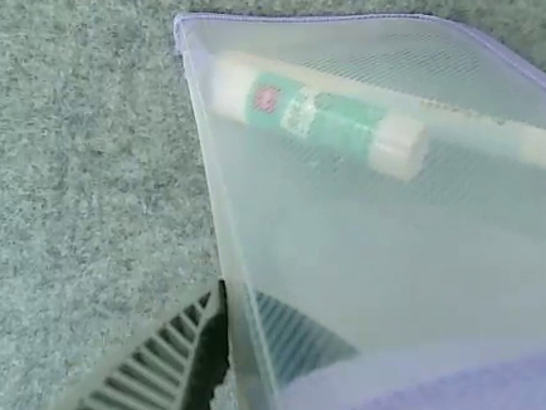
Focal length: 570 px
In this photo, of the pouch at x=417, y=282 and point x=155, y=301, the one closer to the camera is the pouch at x=417, y=282.
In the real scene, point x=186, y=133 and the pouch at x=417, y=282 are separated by 12.8 centimeters, point to point.
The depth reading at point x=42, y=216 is 24.7 centimeters.
